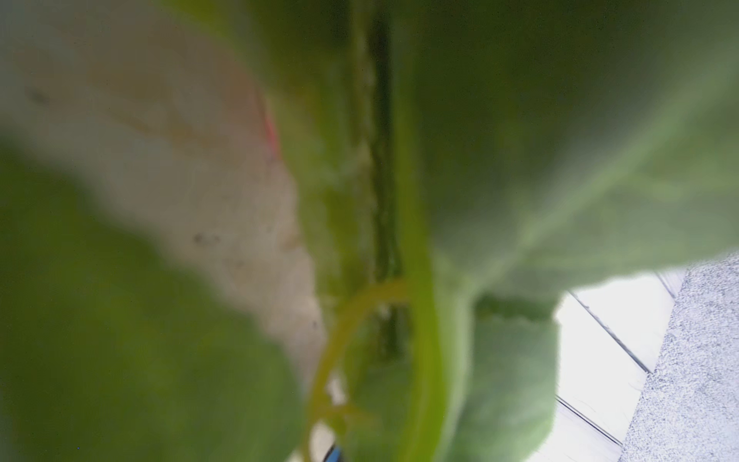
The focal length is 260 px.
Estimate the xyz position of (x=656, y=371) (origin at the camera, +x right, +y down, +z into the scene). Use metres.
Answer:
(0.502, 0.226, 0.454)

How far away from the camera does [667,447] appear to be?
424 mm

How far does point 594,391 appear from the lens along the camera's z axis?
43.5 cm

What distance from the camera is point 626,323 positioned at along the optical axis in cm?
45.0

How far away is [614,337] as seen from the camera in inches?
17.57

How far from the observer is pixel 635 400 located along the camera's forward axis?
0.449m

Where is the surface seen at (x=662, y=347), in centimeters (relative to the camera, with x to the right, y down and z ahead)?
(51.8, 18.7, 45.9)

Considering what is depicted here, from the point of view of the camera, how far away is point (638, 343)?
452 millimetres

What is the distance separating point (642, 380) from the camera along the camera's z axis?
1.487 feet

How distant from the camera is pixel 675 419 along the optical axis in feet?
1.415

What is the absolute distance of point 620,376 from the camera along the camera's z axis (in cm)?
44.5
